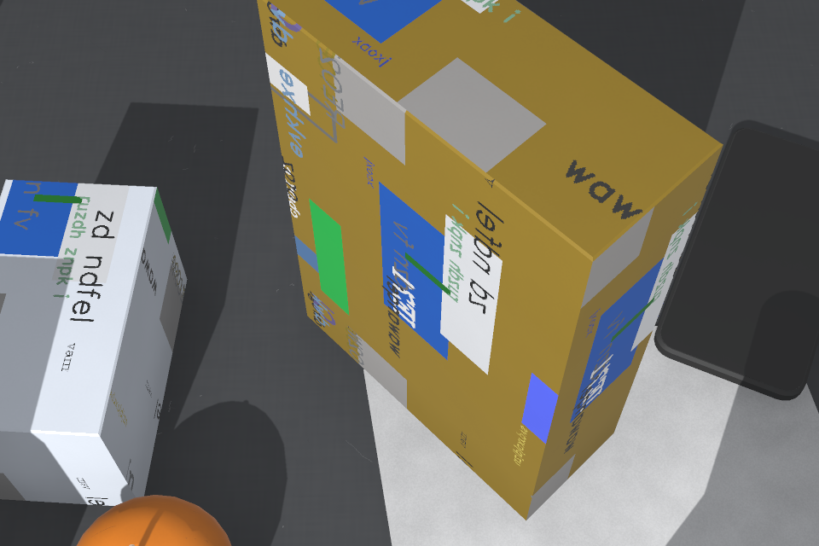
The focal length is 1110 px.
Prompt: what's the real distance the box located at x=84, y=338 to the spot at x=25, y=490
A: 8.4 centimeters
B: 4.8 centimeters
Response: A: 8.4 centimeters

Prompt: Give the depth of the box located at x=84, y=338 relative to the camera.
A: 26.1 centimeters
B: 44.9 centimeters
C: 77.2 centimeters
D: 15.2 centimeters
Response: B: 44.9 centimeters

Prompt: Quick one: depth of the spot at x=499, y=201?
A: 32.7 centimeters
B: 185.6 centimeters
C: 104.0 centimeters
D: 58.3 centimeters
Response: A: 32.7 centimeters

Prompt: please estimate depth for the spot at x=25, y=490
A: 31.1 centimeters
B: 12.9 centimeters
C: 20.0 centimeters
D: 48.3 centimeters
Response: D: 48.3 centimeters

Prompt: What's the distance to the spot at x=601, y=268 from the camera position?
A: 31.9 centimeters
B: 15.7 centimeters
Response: A: 31.9 centimeters

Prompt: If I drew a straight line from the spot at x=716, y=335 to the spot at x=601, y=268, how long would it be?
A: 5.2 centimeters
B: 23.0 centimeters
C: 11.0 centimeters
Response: B: 23.0 centimeters

